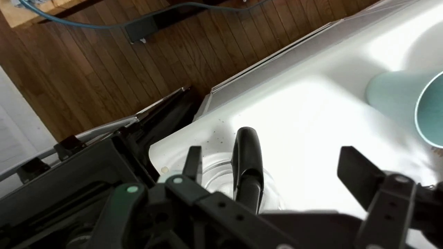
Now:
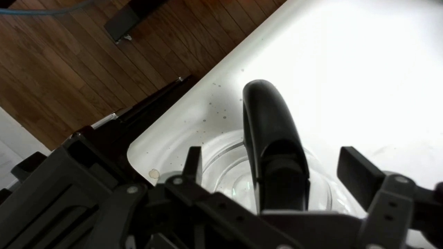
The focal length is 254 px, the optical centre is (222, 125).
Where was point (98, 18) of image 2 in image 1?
[119, 17]
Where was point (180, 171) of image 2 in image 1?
[181, 170]
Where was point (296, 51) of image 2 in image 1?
[276, 110]
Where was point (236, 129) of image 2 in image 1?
[227, 152]
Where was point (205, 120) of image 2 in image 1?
[208, 141]
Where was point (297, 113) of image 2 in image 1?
[269, 149]
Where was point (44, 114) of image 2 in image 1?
[47, 90]
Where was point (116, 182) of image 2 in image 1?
[136, 170]
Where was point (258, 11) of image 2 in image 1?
[261, 44]
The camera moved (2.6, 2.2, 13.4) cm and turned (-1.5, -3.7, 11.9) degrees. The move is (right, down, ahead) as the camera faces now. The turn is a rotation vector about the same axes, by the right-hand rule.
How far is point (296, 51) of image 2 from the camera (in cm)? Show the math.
Same point in image 1: (276, 110)
Lens distortion: small
Without the rotation = (276, 110) rotated by (1.5, 3.7, -11.9) degrees = (288, 90)
Shift in y = 90 - 51 = 39 px
Pixels from centre = 90 - 125 = -35 px
Depth = (focal length · move down - pixels from centre · move ahead) / shift = (254 · 2.2 - (-35) · 13.4) / 39 = (558.8 - (-469)) / 39 = 1027.8 / 39 = 26.4 cm
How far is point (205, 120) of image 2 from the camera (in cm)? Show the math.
Same point in image 1: (208, 141)
Lens distortion: small
Without the rotation = (208, 141) rotated by (1.5, 3.7, -11.9) degrees = (227, 135)
Shift in x = 227 - 205 = 22 px
Pixels from centre = 227 - 222 = 5 px
Depth = (focal length · move right - pixels from centre · move ahead) / shift = (254 · 2.6 - 5 · 13.4) / 22 = (660.4 - 67) / 22 = 593.4 / 22 = 27.0 cm
